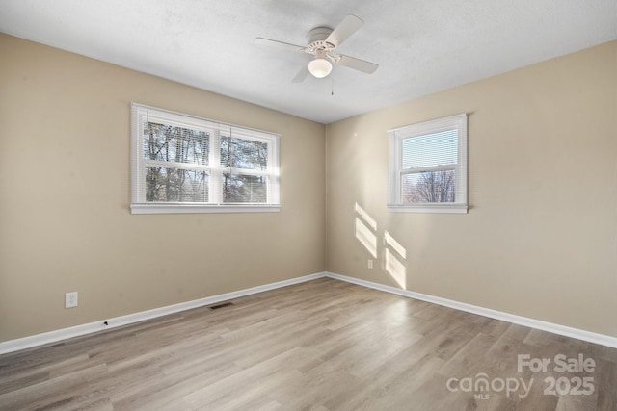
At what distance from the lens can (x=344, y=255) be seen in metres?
4.74

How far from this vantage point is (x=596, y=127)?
2580mm

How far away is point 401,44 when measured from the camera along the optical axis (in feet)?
8.41

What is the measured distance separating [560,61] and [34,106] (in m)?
4.77

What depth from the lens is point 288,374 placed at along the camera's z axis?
2.07 m

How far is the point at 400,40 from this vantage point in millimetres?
2506

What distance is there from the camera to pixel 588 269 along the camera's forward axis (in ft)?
8.56

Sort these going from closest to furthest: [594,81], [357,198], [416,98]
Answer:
[594,81], [416,98], [357,198]

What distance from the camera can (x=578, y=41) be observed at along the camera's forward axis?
2.51 metres

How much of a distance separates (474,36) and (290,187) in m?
2.89

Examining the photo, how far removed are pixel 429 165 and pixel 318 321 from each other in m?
2.39

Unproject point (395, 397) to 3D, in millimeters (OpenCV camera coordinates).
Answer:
(549, 1206, 1835)

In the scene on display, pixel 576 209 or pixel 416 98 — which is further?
pixel 416 98

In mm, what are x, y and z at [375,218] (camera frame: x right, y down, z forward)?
(990, 199, 4312)

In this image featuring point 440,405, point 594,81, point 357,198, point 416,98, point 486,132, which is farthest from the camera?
point 357,198

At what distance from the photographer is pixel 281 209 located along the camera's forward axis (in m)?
4.37

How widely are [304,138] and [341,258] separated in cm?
205

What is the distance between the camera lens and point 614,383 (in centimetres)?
197

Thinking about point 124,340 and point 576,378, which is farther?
point 124,340

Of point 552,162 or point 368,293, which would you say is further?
point 368,293

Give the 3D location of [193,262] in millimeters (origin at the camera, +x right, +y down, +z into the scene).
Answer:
(-1366, 674, 3461)

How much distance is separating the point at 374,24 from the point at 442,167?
2.01m

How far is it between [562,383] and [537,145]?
2084mm
